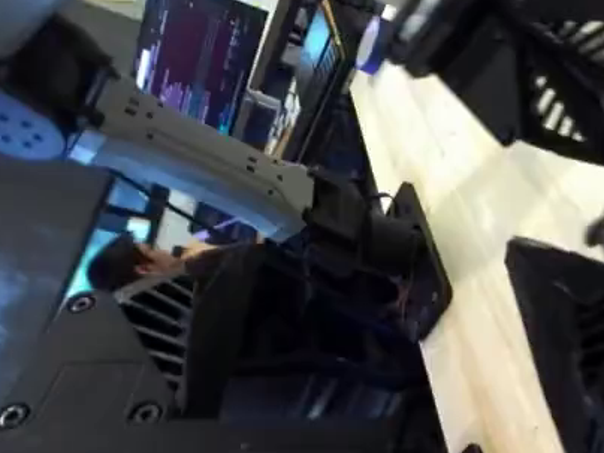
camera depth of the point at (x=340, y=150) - 5.0ft.
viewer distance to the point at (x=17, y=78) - 1.3ft.
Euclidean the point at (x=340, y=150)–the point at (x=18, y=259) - 6.1ft.
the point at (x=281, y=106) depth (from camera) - 6.7ft.
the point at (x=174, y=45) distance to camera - 6.0ft.
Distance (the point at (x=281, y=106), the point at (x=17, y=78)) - 5.5ft.
